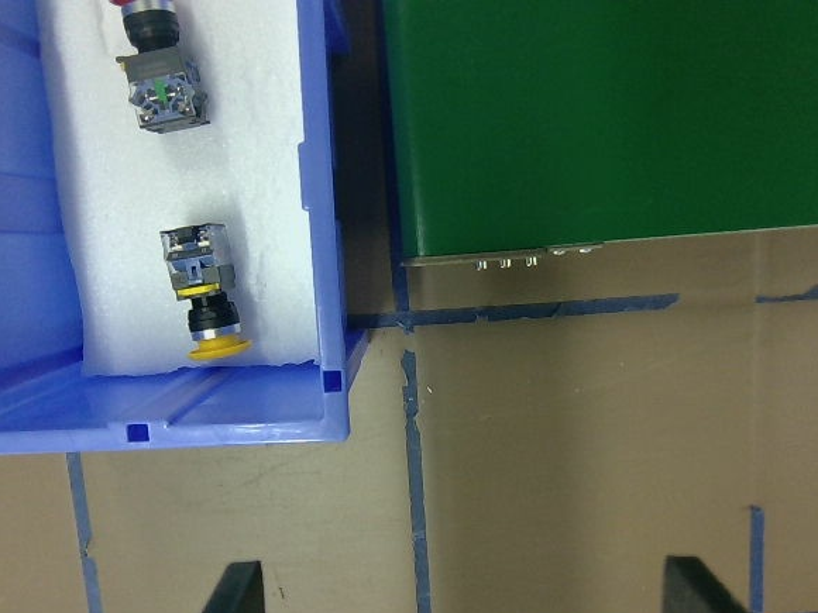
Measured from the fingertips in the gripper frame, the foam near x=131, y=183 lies 7 inches left, 5 inches up and 10 inches forward.
